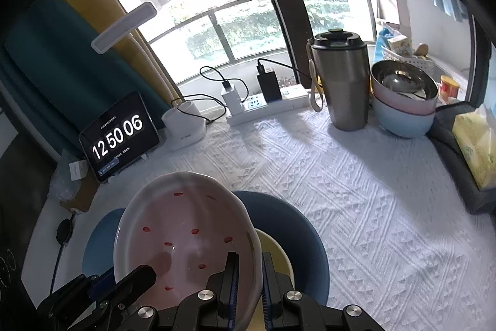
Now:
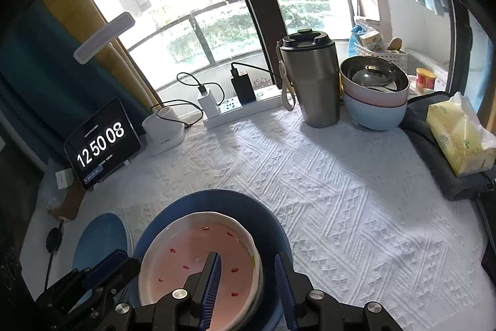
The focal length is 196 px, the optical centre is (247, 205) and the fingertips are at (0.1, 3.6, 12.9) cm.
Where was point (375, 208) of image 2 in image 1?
[403, 218]
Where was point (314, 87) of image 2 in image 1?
[344, 89]
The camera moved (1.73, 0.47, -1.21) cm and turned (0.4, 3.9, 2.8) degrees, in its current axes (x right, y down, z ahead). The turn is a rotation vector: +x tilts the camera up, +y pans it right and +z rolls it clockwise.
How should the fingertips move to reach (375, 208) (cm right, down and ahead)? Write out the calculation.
Match in image 1: (403, 218)
Lens distortion: too large to triangulate
Depth ≈ 20.9 cm
Right of the camera ≈ 16.1 cm
Down from the camera ≈ 0.4 cm
Offset = (right, down, depth) - fingertips = (16.1, 0.4, 20.9) - (0.1, 3.6, 12.9) = (16.0, -3.2, 8.0) cm
Would closing now pinch that exact spot? no
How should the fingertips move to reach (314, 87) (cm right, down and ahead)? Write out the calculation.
Match in image 1: (344, 89)
Lens distortion: too large to triangulate
Depth ≈ 25.0 cm
Right of the camera ≈ 10.2 cm
Down from the camera ≈ -18.2 cm
Offset = (right, down, depth) - fingertips = (10.2, -18.2, 25.0) - (0.1, 3.6, 12.9) = (10.1, -21.8, 12.1) cm
Would closing now pinch that exact spot? no
